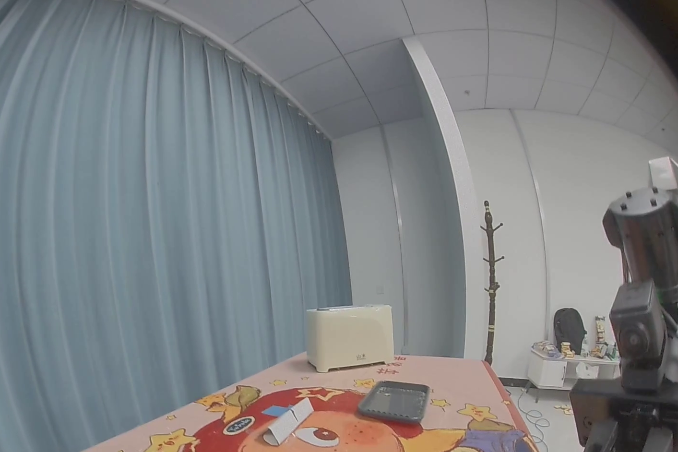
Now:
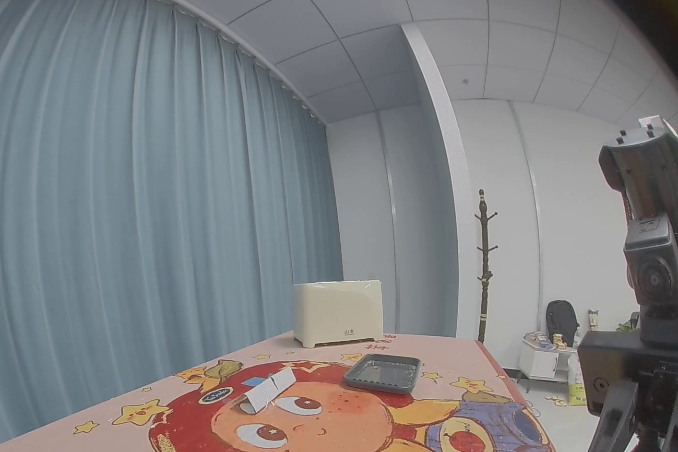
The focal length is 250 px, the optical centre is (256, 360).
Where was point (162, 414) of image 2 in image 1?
[191, 445]
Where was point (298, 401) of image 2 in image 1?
[316, 432]
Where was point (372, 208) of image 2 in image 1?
[379, 222]
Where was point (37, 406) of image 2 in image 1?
[56, 427]
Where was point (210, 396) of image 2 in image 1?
[233, 425]
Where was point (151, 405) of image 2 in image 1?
[178, 435]
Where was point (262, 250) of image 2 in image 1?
[272, 269]
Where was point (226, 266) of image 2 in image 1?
[237, 285]
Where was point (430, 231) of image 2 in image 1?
[437, 243]
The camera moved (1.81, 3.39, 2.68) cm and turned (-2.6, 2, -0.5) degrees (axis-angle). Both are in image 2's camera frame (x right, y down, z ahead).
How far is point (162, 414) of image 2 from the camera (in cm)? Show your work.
Match in image 1: (191, 445)
Lens distortion: small
With the camera's turn undone = (191, 445) rotated by (2.6, -2, 0.5) degrees = (182, 433)
Shift in x = 182 - 162 = 20 px
Pixels from centre = 182 - 256 = -74 px
Depth = (focal length * move right - pixels from centre * move ahead) / shift = (250 * 1.81 - (-74) * 2.68) / 20 = (452.5 - (-198.32)) / 20 = 650.82 / 20 = 32.5 cm
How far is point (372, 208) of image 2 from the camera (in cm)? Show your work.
Match in image 1: (379, 222)
Lens distortion: too large to triangulate
Estimated depth ~ 228.7 cm
